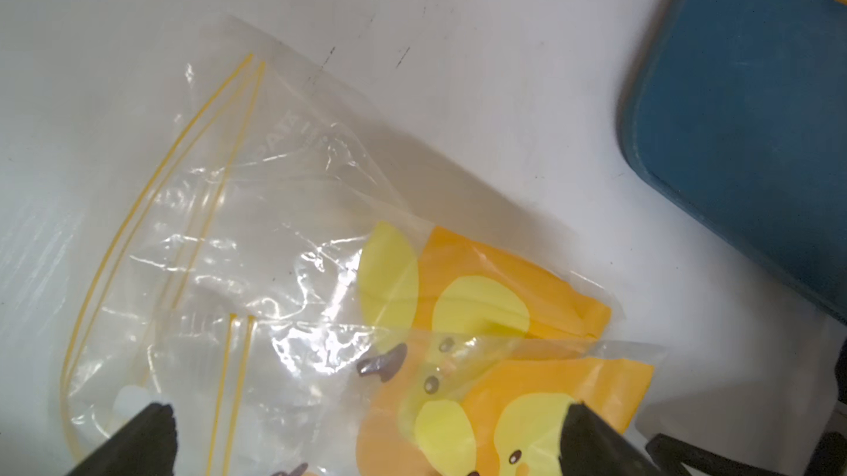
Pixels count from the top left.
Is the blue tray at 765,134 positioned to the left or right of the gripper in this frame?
right
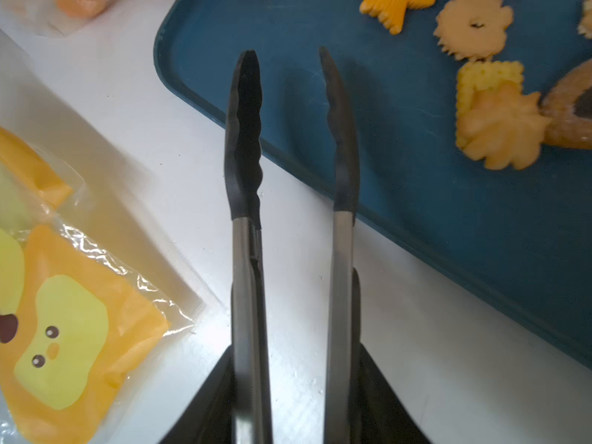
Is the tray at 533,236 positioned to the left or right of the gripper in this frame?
right
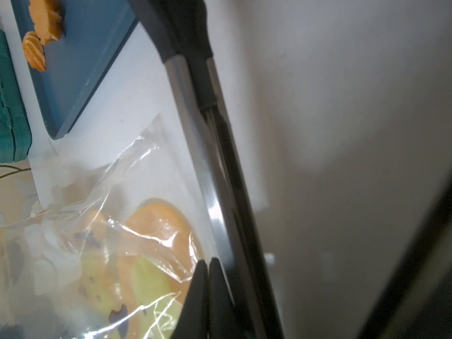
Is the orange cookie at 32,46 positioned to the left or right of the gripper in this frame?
left
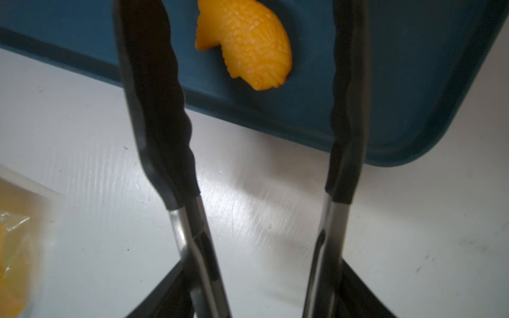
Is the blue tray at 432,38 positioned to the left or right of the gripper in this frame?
right
